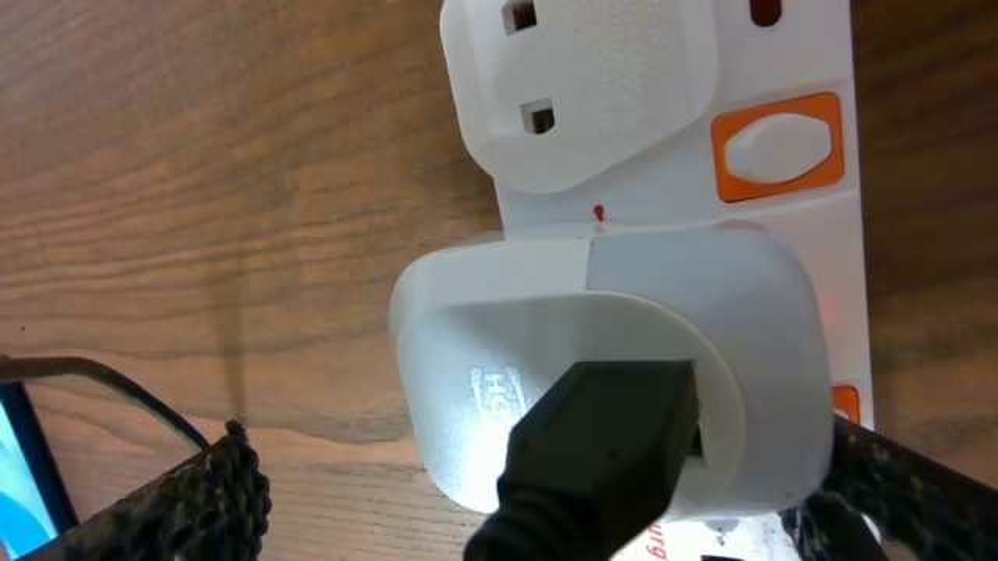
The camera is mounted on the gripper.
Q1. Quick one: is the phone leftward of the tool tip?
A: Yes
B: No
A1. A

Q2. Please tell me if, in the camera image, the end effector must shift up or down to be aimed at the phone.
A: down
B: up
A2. A

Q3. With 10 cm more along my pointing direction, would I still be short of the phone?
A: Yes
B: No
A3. A

